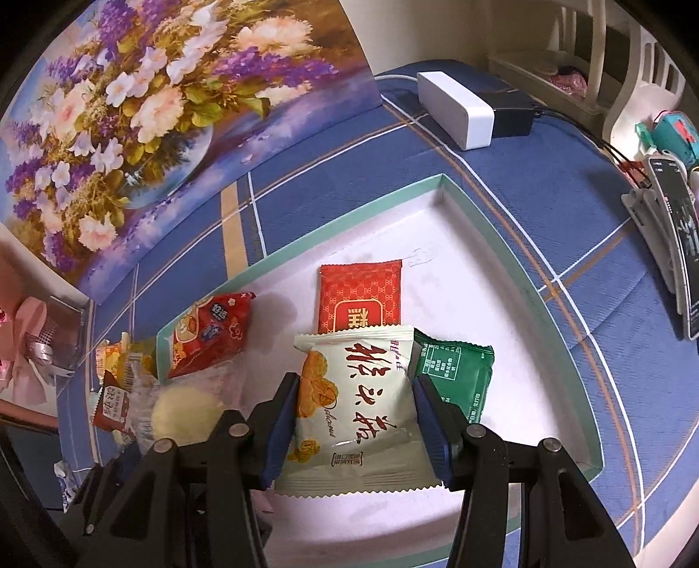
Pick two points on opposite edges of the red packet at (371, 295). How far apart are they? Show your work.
True span ≈ 5.6 cm
Edge pixels: (320, 299), (400, 293)
Apparent span = sqrt((400 - 320)^2 + (299 - 293)^2) = 80 px
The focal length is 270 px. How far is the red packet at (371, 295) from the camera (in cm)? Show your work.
Depth = focal length * true span / apparent span = 270 * 5.6 / 80 = 18.9 cm
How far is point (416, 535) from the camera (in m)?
0.13
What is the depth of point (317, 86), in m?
0.23
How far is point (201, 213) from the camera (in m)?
0.30
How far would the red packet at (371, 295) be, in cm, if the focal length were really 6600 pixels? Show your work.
Depth = focal length * true span / apparent span = 6600 * 5.6 / 80 = 462.0 cm
